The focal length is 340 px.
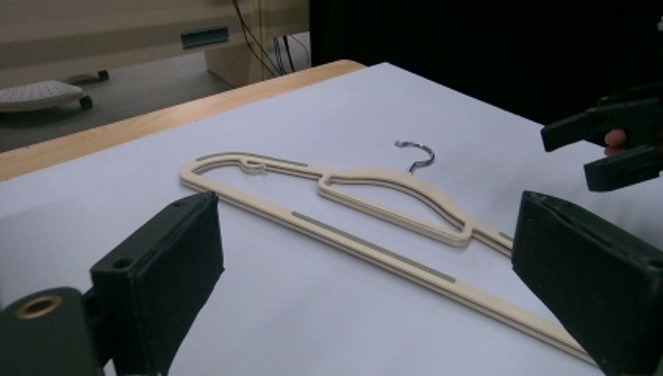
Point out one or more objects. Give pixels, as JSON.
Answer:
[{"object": "hanger", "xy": [368, 201]}]

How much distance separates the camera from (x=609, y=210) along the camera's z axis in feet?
1.182

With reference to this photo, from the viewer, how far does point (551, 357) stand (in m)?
0.234

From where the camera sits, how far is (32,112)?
5.109 feet

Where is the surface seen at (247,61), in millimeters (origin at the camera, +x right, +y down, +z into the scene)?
(-432, -648, 1738)

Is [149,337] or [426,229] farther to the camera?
[426,229]

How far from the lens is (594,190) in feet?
0.798

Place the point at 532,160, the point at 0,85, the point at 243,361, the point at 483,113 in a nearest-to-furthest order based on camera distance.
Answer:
the point at 243,361
the point at 532,160
the point at 483,113
the point at 0,85

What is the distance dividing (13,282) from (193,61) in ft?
7.200

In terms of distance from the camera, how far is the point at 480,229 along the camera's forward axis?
31.3 cm

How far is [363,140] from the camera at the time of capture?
440 millimetres

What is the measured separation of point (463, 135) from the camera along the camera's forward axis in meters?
0.468

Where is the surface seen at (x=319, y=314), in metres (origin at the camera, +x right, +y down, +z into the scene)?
(-0.009, 0.092, 0.248)

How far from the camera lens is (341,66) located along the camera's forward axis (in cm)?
69.3

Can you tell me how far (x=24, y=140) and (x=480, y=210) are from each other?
1.774 meters

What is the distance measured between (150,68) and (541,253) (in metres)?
2.383

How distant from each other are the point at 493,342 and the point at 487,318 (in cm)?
1.8

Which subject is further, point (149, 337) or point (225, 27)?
point (225, 27)
